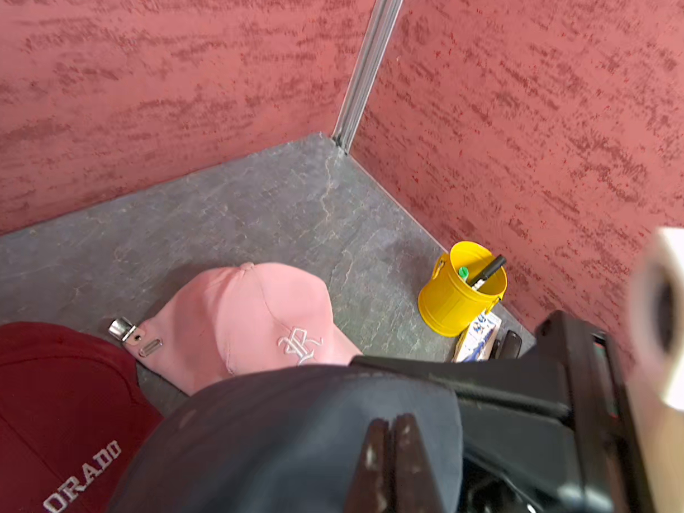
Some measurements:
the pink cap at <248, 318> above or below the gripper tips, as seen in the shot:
above
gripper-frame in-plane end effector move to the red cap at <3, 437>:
left by 266 millimeters, down by 151 millimeters
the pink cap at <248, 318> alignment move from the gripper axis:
left by 161 millimeters, down by 194 millimeters
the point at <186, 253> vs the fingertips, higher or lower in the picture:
higher
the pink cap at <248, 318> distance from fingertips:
369 millimeters
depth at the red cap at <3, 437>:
257 millimeters
